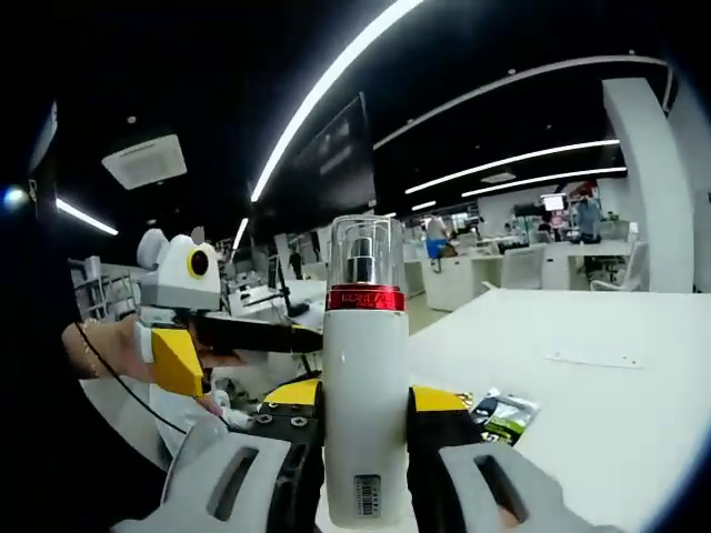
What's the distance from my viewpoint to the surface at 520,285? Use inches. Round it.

Somewhere near 65 in.

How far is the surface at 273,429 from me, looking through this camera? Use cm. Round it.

Its depth is about 6 cm.

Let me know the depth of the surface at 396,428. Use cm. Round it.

8 cm, roughly.

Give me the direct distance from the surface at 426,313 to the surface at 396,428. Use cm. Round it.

They're about 325 cm apart.

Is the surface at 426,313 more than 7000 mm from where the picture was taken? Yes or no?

No

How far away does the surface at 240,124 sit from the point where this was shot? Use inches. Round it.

I'd say 84 in.

